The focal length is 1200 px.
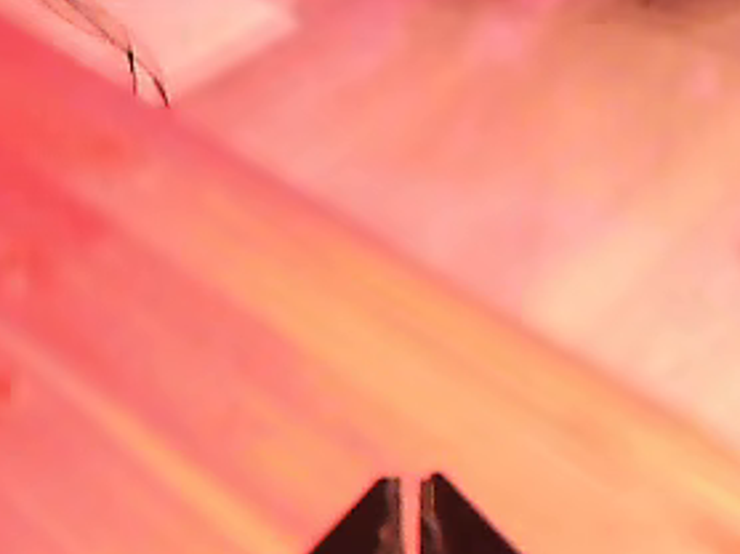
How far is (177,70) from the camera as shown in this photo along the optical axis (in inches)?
79.97

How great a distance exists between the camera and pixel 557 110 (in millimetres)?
1967

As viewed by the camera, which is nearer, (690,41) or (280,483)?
(280,483)

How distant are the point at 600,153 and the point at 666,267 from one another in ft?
0.870

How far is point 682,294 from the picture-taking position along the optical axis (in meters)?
1.662

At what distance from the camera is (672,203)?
180.3cm

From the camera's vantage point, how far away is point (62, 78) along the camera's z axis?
71.1 cm

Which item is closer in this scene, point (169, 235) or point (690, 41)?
point (169, 235)

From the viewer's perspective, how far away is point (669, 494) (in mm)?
510

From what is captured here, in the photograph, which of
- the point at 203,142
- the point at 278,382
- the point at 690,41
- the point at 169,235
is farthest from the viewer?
the point at 690,41

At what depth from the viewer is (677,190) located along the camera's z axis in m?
1.824

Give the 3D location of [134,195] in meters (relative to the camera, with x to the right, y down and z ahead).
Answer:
(-0.125, -0.043, 0.636)

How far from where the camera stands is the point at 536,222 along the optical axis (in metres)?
1.763

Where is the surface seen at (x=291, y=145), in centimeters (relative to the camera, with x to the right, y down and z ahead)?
(-12.4, -20.9, 188.8)

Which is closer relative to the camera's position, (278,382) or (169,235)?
(278,382)

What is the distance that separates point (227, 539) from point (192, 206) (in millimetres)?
207

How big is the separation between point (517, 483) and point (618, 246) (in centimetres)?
126.3

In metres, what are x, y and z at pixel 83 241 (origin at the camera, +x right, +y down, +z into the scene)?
(-0.146, -0.018, 0.609)

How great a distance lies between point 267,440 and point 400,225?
1.247 metres

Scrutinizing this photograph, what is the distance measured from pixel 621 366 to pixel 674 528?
108.5cm

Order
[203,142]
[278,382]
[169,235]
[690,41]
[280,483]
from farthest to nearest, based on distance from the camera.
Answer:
[690,41], [203,142], [169,235], [278,382], [280,483]

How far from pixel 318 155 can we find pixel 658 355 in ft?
2.020

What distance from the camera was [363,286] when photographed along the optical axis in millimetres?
592
